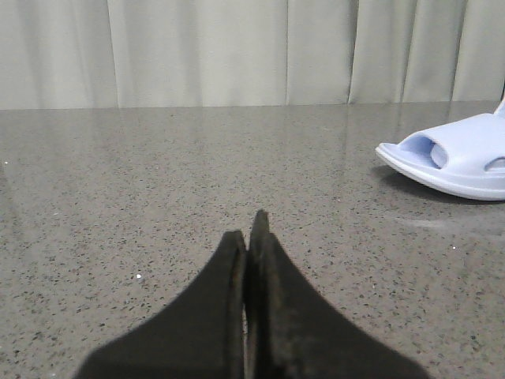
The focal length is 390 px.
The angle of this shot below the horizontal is 25°.
